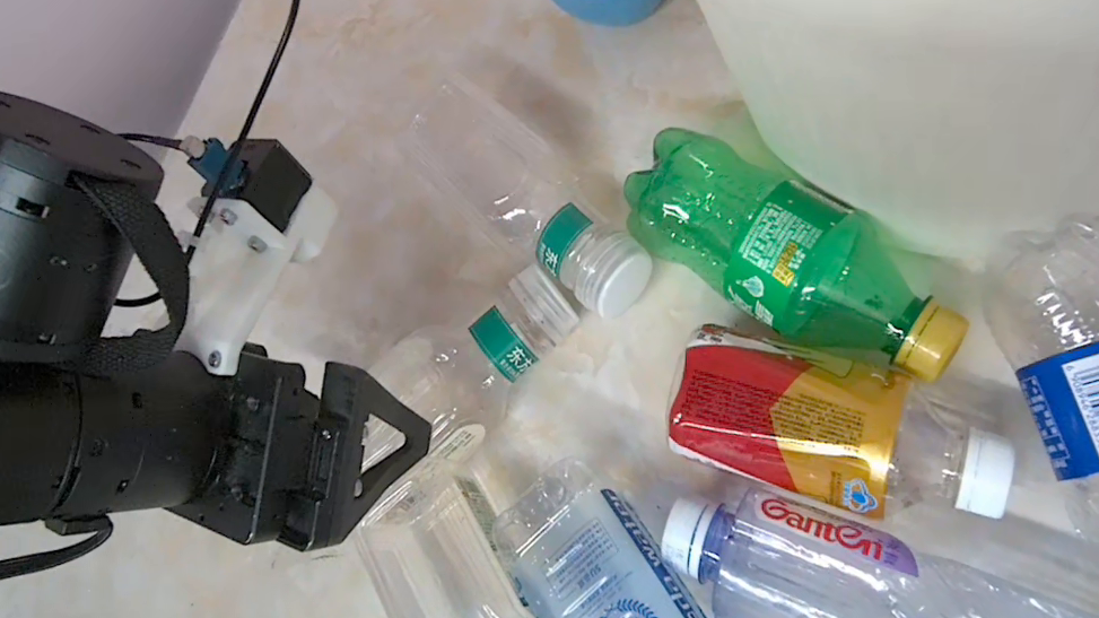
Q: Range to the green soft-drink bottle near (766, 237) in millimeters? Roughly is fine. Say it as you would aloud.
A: Three hundred thirty millimetres
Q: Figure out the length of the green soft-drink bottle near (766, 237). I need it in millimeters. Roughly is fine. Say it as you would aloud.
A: One hundred sixty millimetres
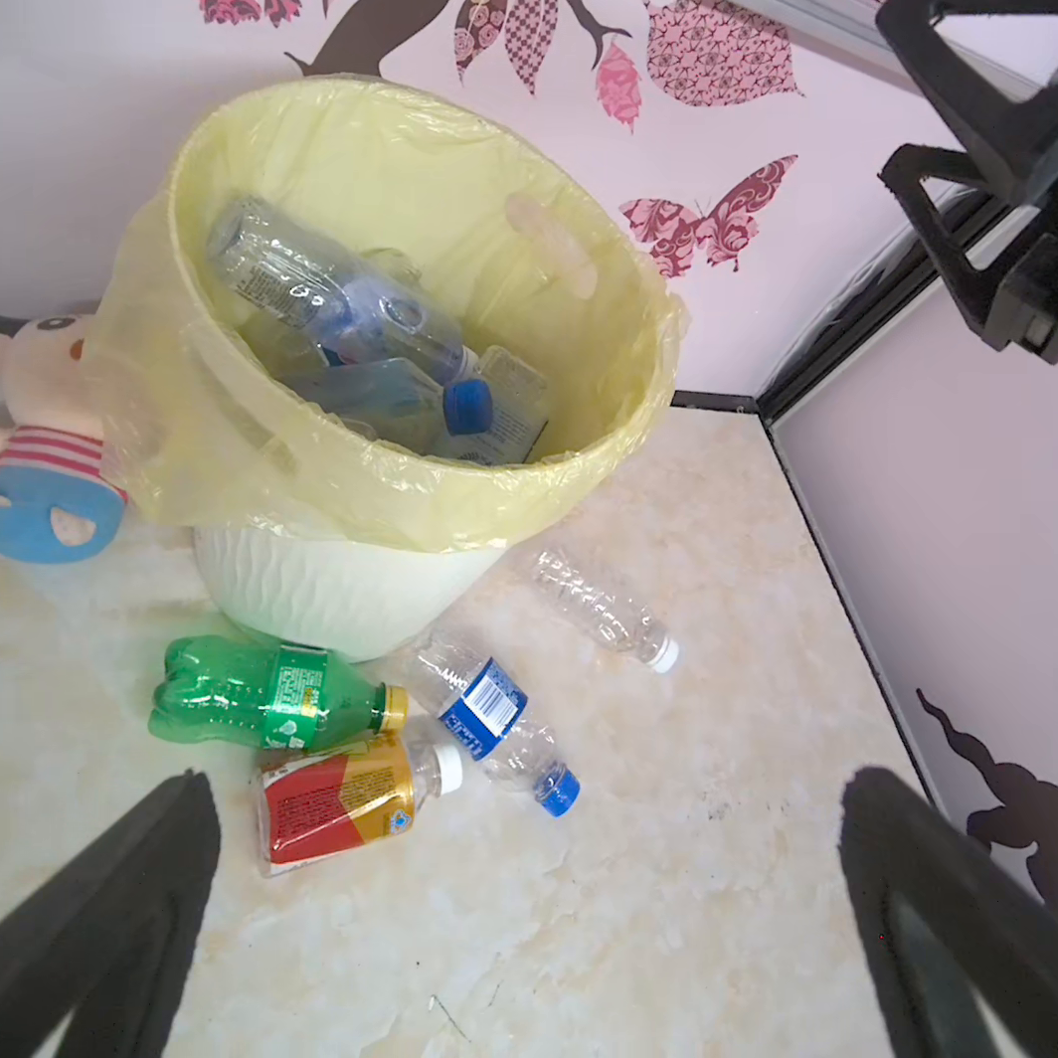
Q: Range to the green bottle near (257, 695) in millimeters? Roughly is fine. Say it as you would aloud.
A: Four hundred twenty-five millimetres
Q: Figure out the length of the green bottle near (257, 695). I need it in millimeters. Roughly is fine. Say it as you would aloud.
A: One hundred fifty-seven millimetres
